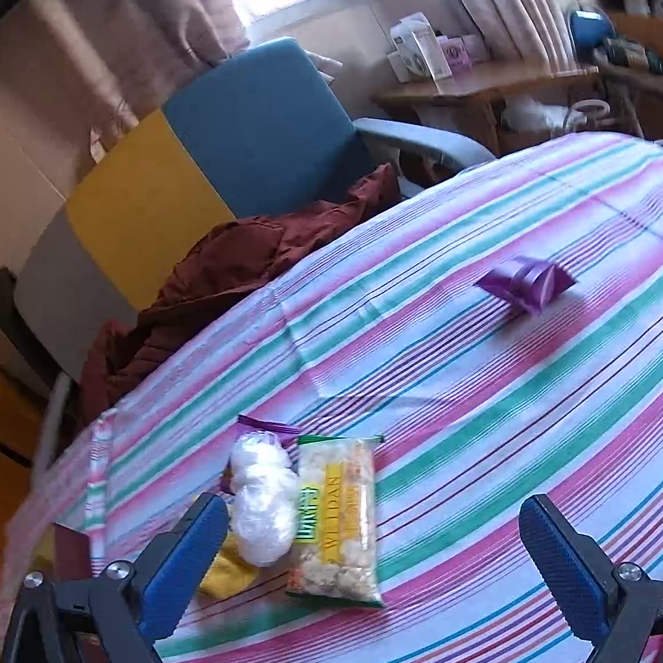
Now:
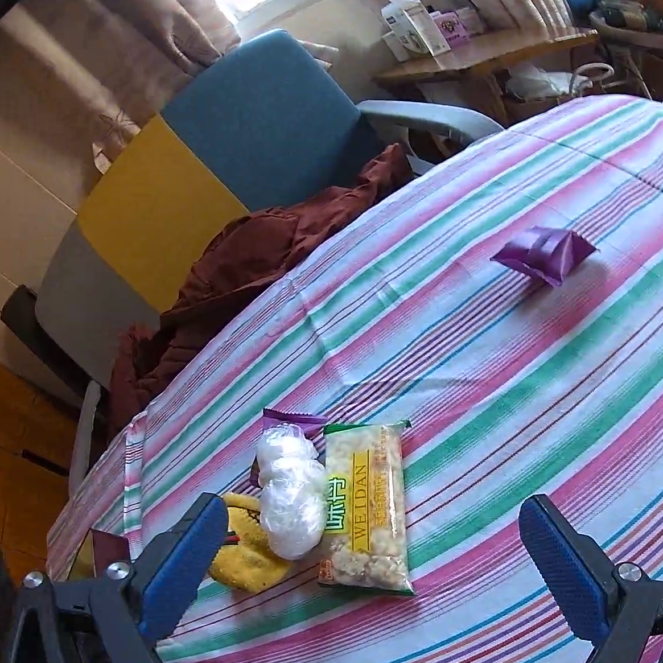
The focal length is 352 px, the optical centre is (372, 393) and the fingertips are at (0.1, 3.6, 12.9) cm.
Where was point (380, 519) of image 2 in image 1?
[351, 530]
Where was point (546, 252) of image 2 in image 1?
[528, 282]
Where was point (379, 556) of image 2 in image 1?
[349, 567]
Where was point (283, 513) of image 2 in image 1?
[255, 519]
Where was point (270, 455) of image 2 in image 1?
[245, 461]
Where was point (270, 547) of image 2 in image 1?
[239, 553]
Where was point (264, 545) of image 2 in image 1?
[233, 551]
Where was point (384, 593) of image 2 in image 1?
[352, 605]
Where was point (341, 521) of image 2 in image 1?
[312, 530]
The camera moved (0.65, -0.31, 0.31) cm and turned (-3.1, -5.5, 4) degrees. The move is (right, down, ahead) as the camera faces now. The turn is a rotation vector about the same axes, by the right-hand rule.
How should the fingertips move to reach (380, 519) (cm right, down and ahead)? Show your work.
In image 1: (351, 530)
Lens distortion: too large to triangulate
Depth ≈ 18.0 cm
Right of the camera ≈ 0.4 cm
Down from the camera ≈ 6.7 cm
From the fingertips = (right, down, depth) - fingertips = (0.4, 6.7, 18.0) - (0.1, 3.6, 12.9) = (0.3, 3.1, 5.1) cm
Between the fingers? no
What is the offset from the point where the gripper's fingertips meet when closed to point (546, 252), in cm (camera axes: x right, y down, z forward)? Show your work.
In image 1: (528, 282)
Lens distortion: too large to triangulate
Depth ≈ 18.7 cm
Right of the camera ≈ 10.8 cm
Down from the camera ≈ -8.8 cm
From the fingertips = (right, down, depth) - fingertips = (10.8, -8.8, 18.7) - (0.1, 3.6, 12.9) = (10.7, -12.4, 5.8) cm
Between the fingers? no
